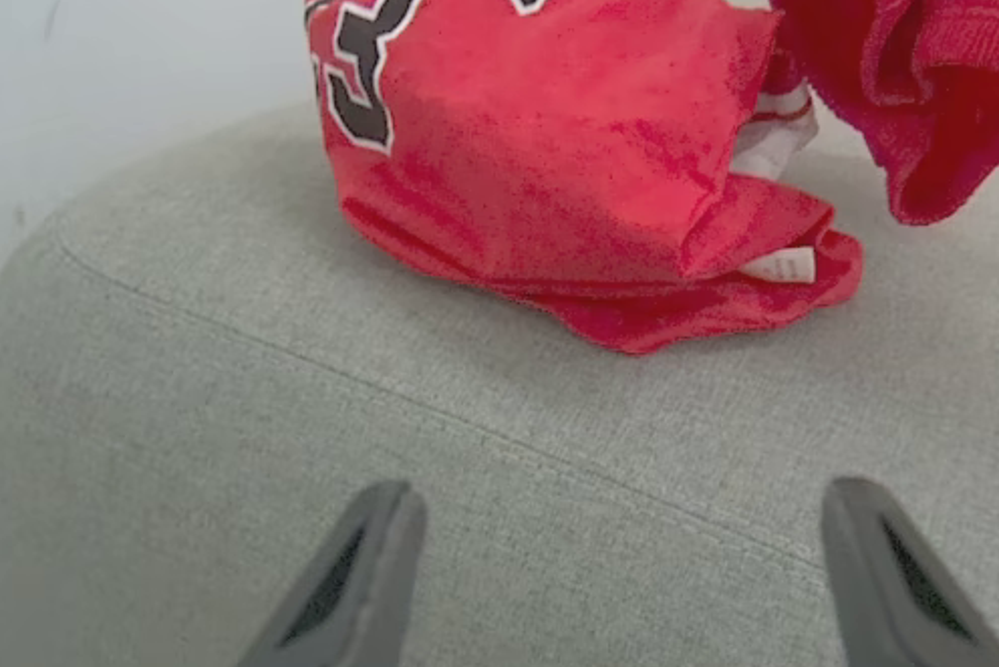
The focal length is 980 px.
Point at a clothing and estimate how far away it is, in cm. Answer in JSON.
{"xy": [542, 79], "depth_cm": 32.0}
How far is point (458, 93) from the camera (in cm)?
31.9
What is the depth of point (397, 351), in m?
0.329
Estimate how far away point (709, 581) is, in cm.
29.5
